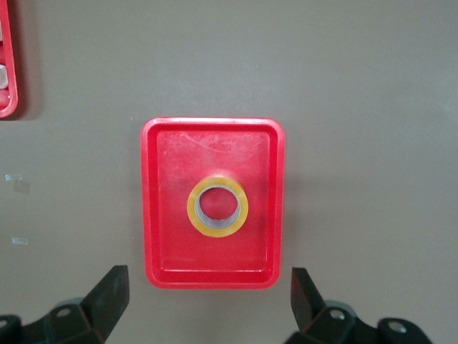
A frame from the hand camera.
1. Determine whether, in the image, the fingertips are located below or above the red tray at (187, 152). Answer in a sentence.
In the image, the fingertips are below the red tray at (187, 152).
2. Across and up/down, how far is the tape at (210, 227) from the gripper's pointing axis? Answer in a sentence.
To center the tape at (210, 227) on the tool axis, the gripper moves 2.3 cm to the left and 8.0 cm down.
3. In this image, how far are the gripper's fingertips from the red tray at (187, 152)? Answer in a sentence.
From the fingertips, the distance to the red tray at (187, 152) comes to 39.5 cm.
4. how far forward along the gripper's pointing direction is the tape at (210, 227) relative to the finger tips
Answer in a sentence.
The forward distance from the fingertips along the gripper's axis to the tape at (210, 227) is 33.9 cm.
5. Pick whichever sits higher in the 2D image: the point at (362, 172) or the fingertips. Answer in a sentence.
The point at (362, 172) is higher in the 2D image.
